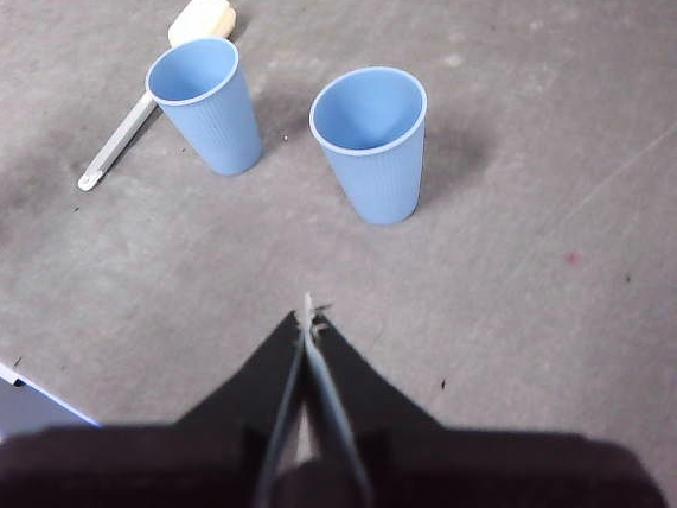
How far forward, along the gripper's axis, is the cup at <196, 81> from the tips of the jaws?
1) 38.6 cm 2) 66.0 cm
1)
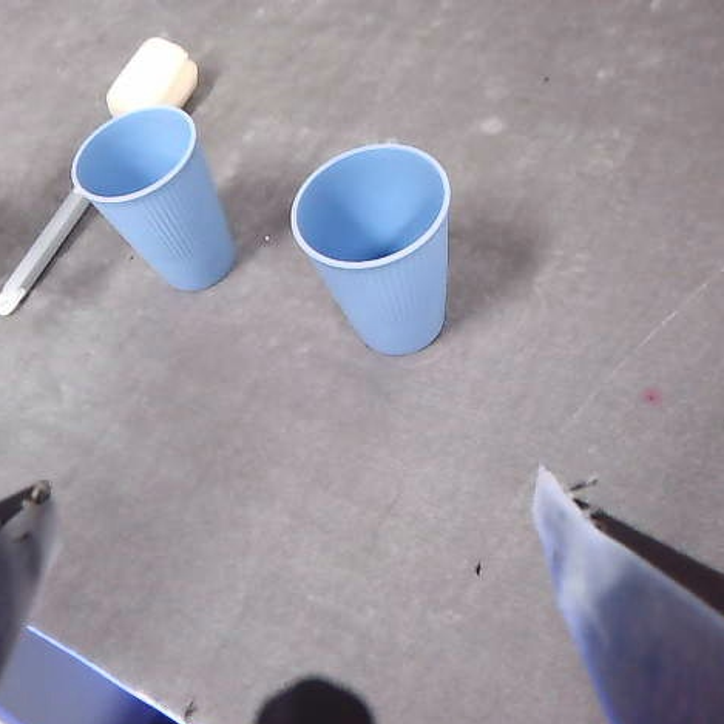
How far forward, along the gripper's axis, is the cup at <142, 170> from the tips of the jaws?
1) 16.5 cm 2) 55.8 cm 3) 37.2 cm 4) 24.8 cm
3)
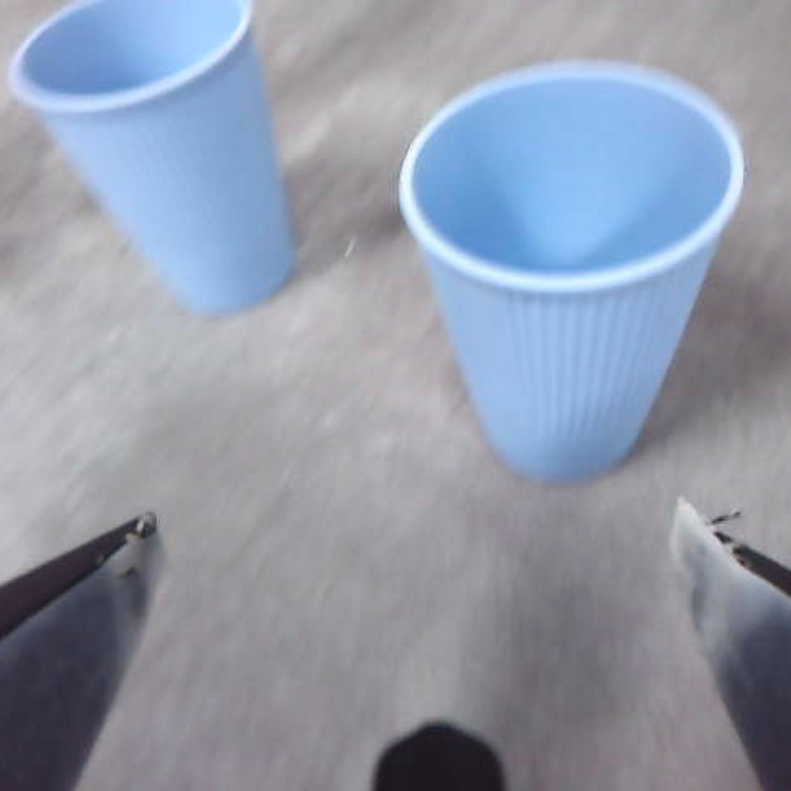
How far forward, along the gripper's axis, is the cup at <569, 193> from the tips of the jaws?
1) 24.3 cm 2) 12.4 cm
2)
